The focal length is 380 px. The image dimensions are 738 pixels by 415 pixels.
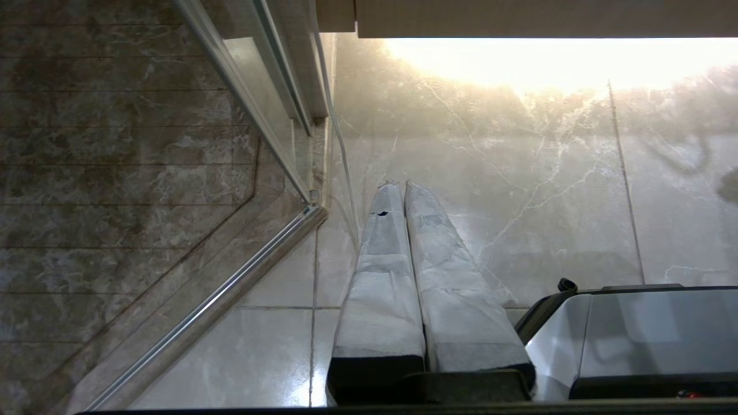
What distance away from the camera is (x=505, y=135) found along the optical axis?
663mm

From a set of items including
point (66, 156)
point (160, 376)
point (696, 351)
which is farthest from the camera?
point (66, 156)

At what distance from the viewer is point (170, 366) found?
582 millimetres

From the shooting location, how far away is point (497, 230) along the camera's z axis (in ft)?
2.06

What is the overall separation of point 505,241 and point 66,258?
0.72 meters

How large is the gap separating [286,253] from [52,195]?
0.41 m

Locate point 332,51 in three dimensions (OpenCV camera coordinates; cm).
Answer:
(-6.1, -29.5, 68.8)

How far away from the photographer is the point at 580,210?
0.62 m

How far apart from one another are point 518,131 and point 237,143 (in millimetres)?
502

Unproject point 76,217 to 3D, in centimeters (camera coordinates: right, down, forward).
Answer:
(-48.5, 0.9, 62.8)

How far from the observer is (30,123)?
0.67 meters

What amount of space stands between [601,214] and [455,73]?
1.164ft

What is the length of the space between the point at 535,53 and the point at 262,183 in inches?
21.86

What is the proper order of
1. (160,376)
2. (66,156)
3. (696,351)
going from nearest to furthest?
(696,351) < (160,376) < (66,156)

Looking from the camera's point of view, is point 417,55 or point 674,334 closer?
point 674,334

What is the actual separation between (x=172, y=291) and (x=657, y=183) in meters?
0.82

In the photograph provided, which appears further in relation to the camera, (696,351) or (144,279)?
(144,279)

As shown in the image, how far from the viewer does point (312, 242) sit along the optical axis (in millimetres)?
640

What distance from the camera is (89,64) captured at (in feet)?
2.31

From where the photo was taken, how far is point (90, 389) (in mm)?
561

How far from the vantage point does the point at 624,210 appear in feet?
2.02

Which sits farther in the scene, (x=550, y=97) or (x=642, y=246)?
(x=550, y=97)

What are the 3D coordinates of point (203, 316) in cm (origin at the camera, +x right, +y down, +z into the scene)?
(-25.0, 16.1, 57.8)
